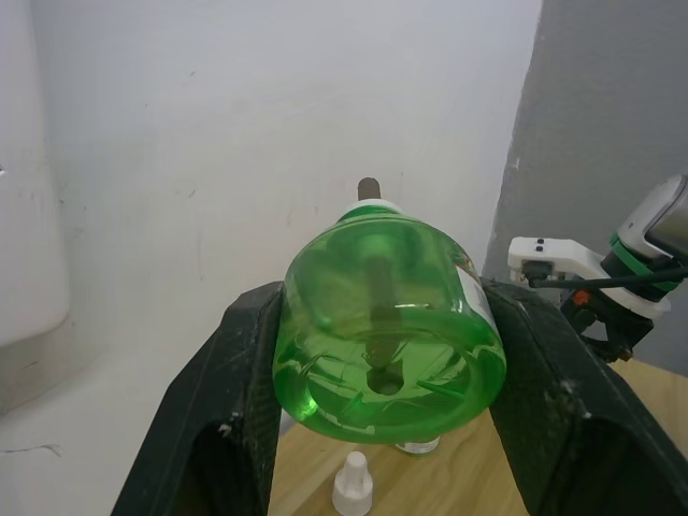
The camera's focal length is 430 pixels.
**Question:** To grasp the green liquid bottle, what opening width is needed? In centimeters, please.
**Answer:** Around 3.9 cm, I'd say.

**Question:** What's the camera depth reading for the white cap near (352, 495)? In centimeters, please.
**Answer:** Roughly 28.1 cm.

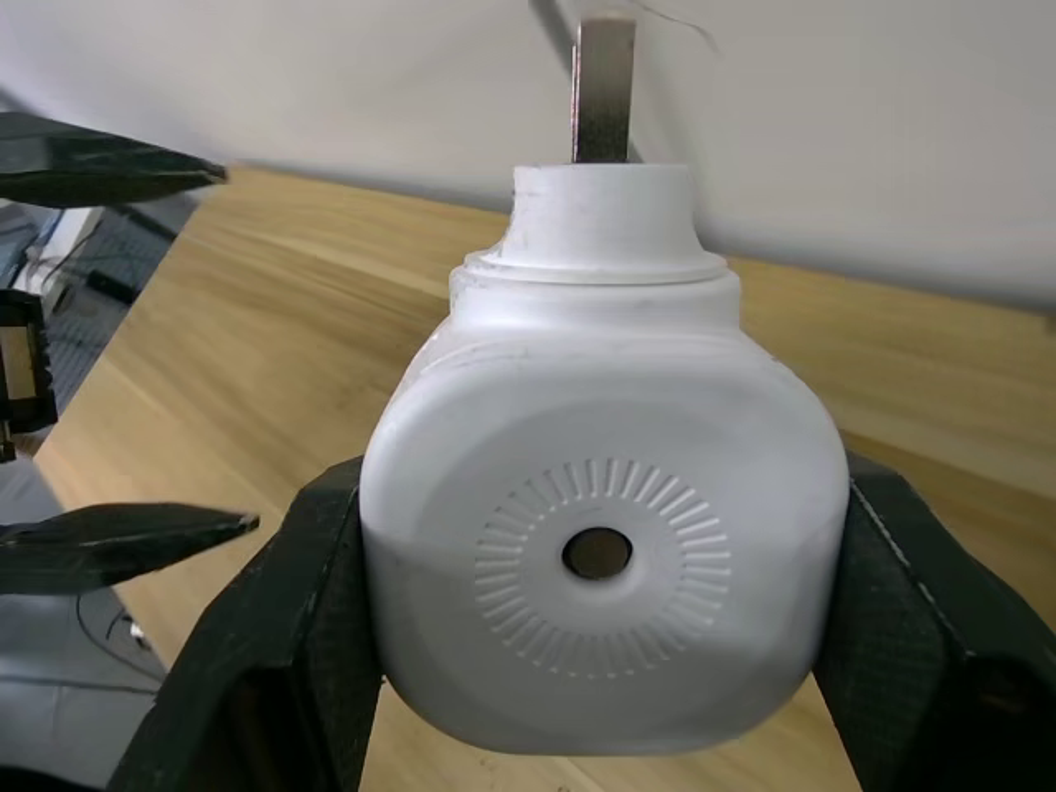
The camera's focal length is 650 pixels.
**Question:** To grasp the bottle, what opening width is needed? In centimeters, please.
**Answer:** Around 5.4 cm, I'd say.

**Question:** What's the camera depth reading for the bottle? In centimeters, please.
**Answer:** Roughly 7.2 cm.

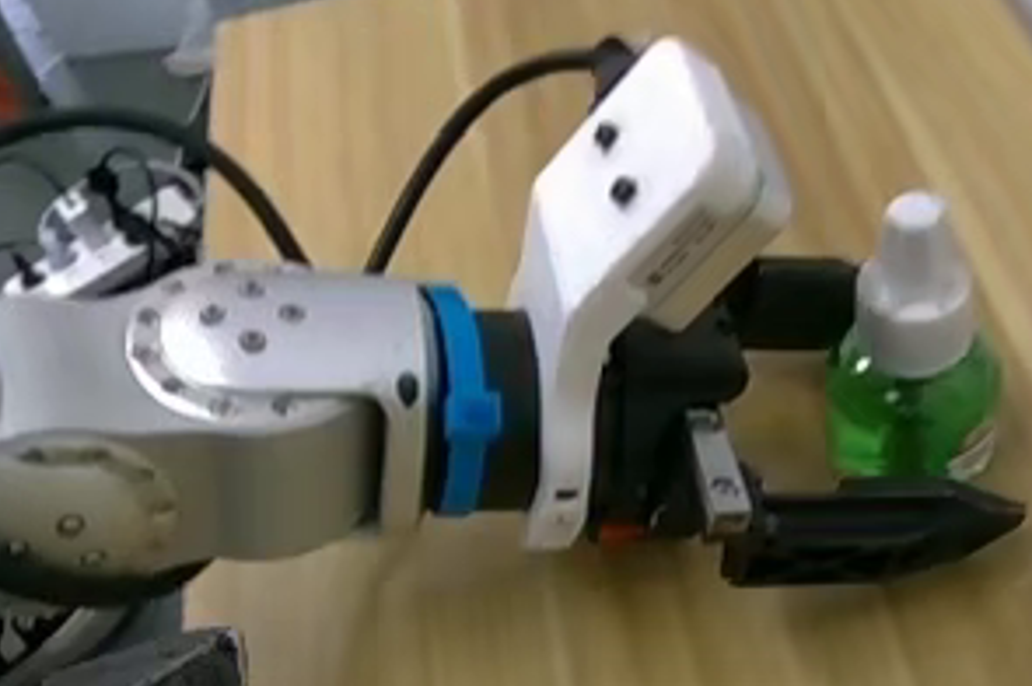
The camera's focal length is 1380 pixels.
**Question:** To grasp the white cap, what opening width is needed? In centimeters, please.
**Answer:** Around 2.6 cm, I'd say.

**Question:** What's the camera depth reading for the white cap? In centimeters, please.
**Answer:** Roughly 30.8 cm.

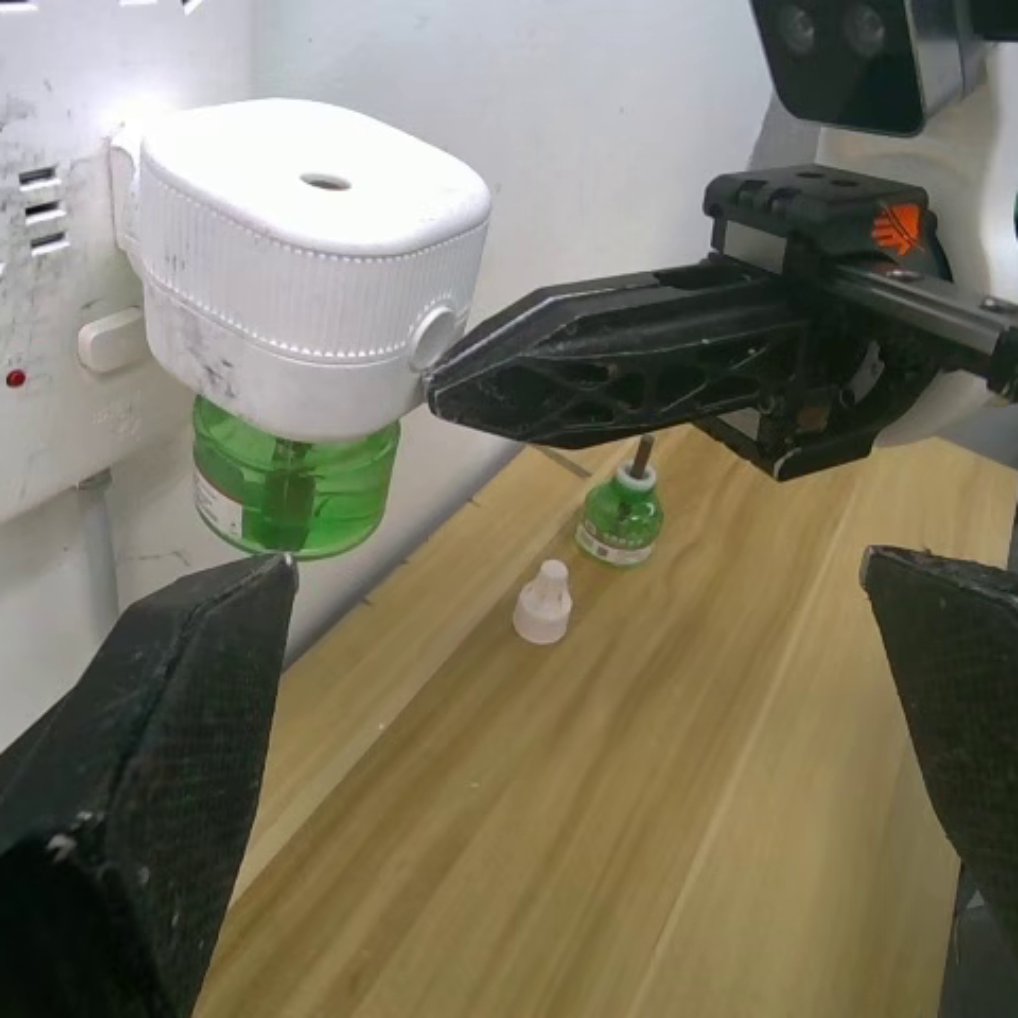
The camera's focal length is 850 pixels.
**Question:** What's the camera depth reading for the white cap near (546, 599)? In centimeters, please.
**Answer:** Roughly 39.8 cm.

